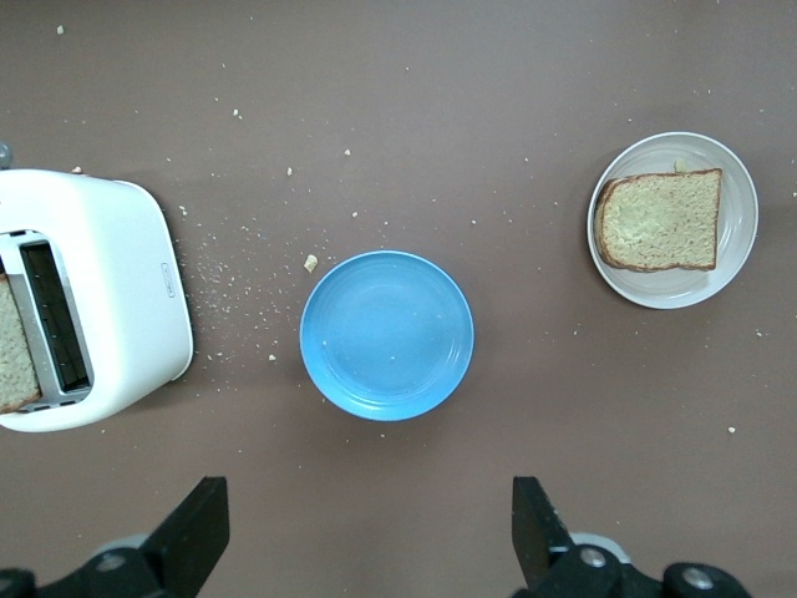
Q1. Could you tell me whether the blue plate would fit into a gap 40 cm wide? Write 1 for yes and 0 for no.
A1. 1

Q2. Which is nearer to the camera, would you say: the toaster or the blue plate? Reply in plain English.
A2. It looks like the toaster is nearer.

